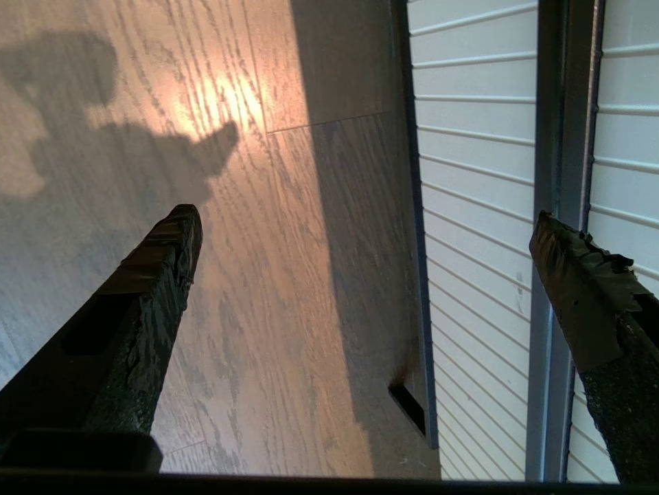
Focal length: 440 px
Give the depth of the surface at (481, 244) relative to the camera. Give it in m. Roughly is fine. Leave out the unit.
0.29
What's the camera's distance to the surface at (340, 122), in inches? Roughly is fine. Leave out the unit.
17
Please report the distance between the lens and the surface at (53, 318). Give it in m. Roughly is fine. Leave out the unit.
0.39
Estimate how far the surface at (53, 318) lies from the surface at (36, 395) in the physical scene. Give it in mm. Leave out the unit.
389
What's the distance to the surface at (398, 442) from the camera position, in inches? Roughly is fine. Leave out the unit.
23
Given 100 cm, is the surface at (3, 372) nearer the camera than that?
yes
